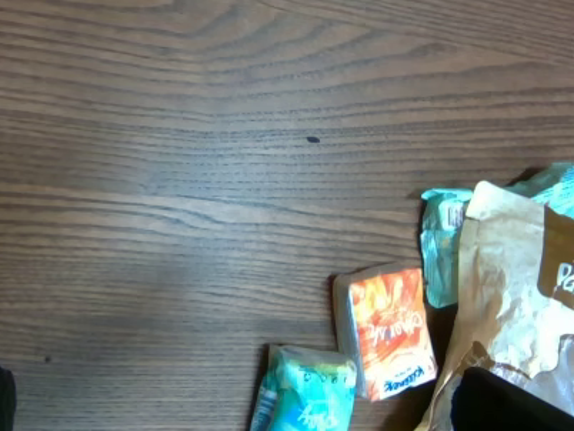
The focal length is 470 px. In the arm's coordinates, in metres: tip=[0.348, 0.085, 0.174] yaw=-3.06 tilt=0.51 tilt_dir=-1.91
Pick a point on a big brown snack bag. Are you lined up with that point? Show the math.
Big brown snack bag: at (573, 308)
Going straight down, the gripper lands at: (157, 282)
Offset right in the picture ≈ 0.225 m
Offset up in the picture ≈ -0.010 m
Picture right, in the arm's axes = (cos(yaw), sin(yaw)) = (cos(-3.06), sin(-3.06)) = (-0.997, -0.082)
Picture up, in the arm's axes = (-sin(yaw), cos(yaw)) = (0.082, -0.997)
Move = offset right × picture right + offset up × picture up = 0.225 × (-0.997, -0.082) + (-0.010) × (0.082, -0.997) = (-0.225, -0.008) m
New position = tip + move = (0.348, 0.085) + (-0.225, -0.008) = (0.123, 0.077) m
Distance to move = √((-0.225)² + (-0.008)²) = 0.225 m
Lined up (within 0.02 m)? 0.225 ≥ 0.02, so no
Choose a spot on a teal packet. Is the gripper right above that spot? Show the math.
Teal packet: at (306, 396)
Going straight down, the gripper lands at: (157, 282)
Offset right in the picture ≈ 0.080 m
Offset up in the picture ≈ -0.061 m
Picture right, in the arm's axes = (cos(yaw), sin(yaw)) = (cos(-3.06), sin(-3.06)) = (-0.997, -0.082)
Picture up, in the arm's axes = (-sin(yaw), cos(yaw)) = (0.082, -0.997)
Move = offset right × picture right + offset up × picture up = 0.080 × (-0.997, -0.082) + (-0.061) × (0.082, -0.997) = (-0.085, 0.054) m
New position = tip + move = (0.348, 0.085) + (-0.085, 0.054) = (0.263, 0.139) m
Distance to move = √((-0.085)² + 0.054²) = 0.101 m
Lined up (within 0.02 m)? 0.101 ≥ 0.02, so no
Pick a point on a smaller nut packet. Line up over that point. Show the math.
Smaller nut packet: at (379, 307)
Going straight down, the gripper lands at: (157, 282)
Offset right in the picture ≈ 0.129 m
Offset up in the picture ≈ -0.014 m
Picture right, in the arm's axes = (cos(yaw), sin(yaw)) = (cos(-3.06), sin(-3.06)) = (-0.997, -0.082)
Picture up, in the arm's axes = (-sin(yaw), cos(yaw)) = (0.082, -0.997)
Move = offset right × picture right + offset up × picture up = 0.129 × (-0.997, -0.082) + (-0.014) × (0.082, -0.997) = (-0.130, 0.003) m
New position = tip + move = (0.348, 0.085) + (-0.130, 0.003) = (0.218, 0.088) m
Distance to move = √((-0.130)² + 0.003²) = 0.130 m
Lined up before the move (within 0.02 m)? 0.130 ≥ 0.02, so no
